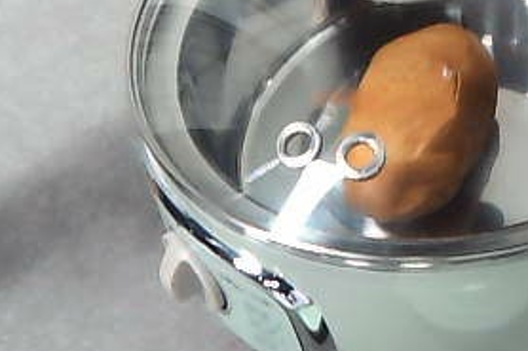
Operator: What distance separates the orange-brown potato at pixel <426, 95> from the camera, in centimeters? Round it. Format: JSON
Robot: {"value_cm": 34}
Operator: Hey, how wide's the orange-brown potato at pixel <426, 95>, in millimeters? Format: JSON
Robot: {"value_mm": 58}
